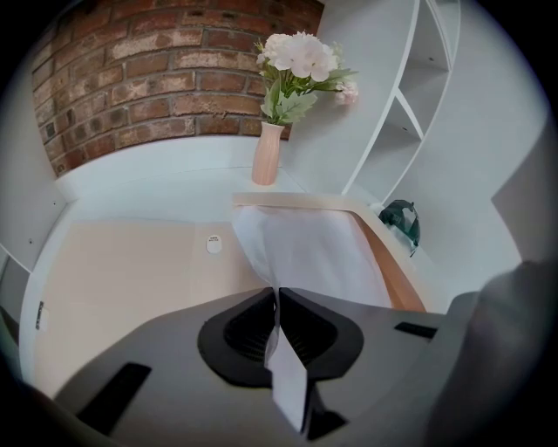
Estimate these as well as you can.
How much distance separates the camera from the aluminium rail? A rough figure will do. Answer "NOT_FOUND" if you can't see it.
NOT_FOUND

